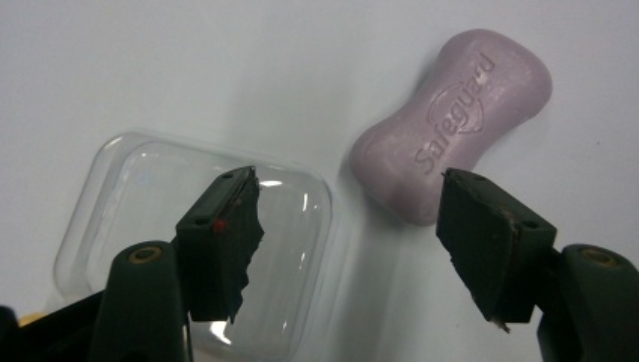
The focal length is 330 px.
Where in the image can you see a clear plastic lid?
(149, 199)

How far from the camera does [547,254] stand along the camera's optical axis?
0.221 ft

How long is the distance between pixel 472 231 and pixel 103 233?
191 millimetres

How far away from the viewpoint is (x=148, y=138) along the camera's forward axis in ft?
0.628

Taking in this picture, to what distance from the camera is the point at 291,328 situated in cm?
15.6

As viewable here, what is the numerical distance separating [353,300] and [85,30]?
0.792 feet

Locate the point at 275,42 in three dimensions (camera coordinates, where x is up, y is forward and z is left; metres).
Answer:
(0.080, 0.190, 0.026)

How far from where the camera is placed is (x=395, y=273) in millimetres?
153

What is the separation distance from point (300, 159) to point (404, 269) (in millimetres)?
75

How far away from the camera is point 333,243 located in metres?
0.161

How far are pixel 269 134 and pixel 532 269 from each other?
0.139 m

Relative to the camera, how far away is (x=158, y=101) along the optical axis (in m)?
0.195

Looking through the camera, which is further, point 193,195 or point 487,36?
point 193,195

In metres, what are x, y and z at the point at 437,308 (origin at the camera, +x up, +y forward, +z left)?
(-0.057, 0.147, -0.053)

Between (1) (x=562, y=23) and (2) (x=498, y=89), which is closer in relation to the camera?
(2) (x=498, y=89)

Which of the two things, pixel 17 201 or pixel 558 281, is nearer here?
pixel 558 281

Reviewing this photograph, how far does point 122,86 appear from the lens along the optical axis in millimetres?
202

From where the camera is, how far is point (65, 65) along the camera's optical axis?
0.213 metres
